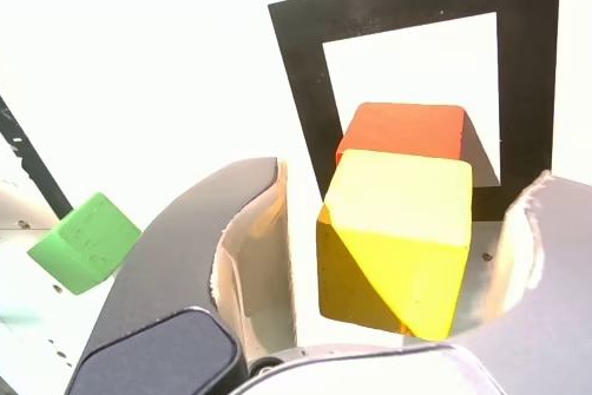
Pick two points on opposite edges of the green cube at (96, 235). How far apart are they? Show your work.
Actual span: about 5.5 cm
Opposite edges: (54, 277), (121, 211)
Span in pixels = sqrt((121 - 54)^2 + (277 - 211)^2) = 94 px
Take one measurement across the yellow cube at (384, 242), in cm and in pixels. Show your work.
Actual span: about 3.9 cm
Opposite edges: (318, 235), (467, 252)
Span in pixels = sqrt((467 - 318)^2 + (252 - 235)^2) = 150 px
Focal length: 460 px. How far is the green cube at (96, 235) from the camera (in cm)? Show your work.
Distance = focal length * actual span / span in pixels = 460 * 5.5 / 94 = 26.9 cm
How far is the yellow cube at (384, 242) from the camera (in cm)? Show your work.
Distance = focal length * actual span / span in pixels = 460 * 3.9 / 150 = 12.0 cm
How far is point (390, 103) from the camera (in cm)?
18.0
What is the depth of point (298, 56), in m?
0.183
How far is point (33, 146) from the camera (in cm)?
27.1
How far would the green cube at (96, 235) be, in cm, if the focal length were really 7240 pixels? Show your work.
Distance = focal length * actual span / span in pixels = 7240 * 5.5 / 94 = 423.6 cm
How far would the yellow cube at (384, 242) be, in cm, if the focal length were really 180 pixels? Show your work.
Distance = focal length * actual span / span in pixels = 180 * 3.9 / 150 = 4.7 cm
